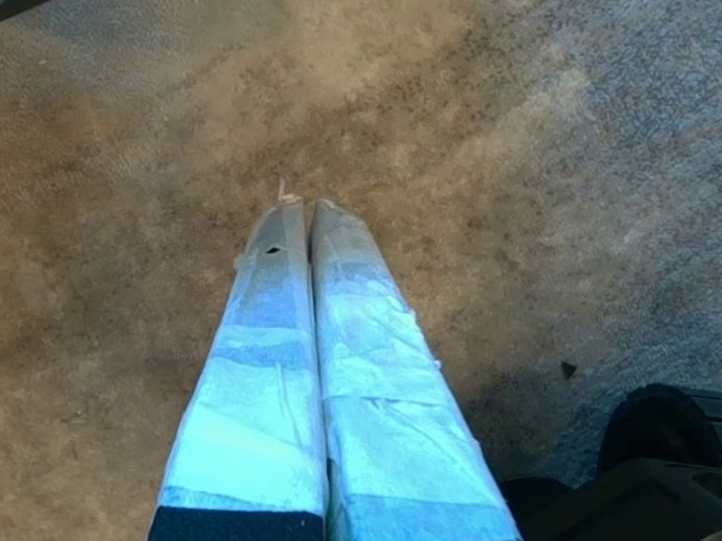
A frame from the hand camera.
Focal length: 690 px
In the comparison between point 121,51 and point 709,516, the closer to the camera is point 709,516.
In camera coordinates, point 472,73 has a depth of 51.2 cm.
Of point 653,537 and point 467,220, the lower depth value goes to point 653,537.
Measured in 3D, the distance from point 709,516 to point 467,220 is 25.4 cm.
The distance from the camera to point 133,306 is 50.6 cm.
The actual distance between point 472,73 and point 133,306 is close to 30.7 cm.
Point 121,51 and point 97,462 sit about 32.4 cm from each other.
